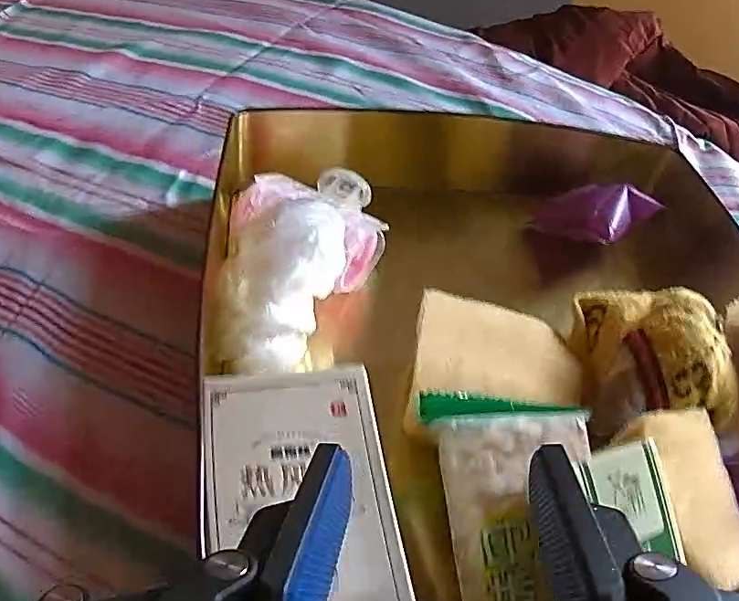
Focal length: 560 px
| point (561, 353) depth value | 21.7 cm |
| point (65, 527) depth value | 17.9 cm |
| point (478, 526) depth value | 16.2 cm |
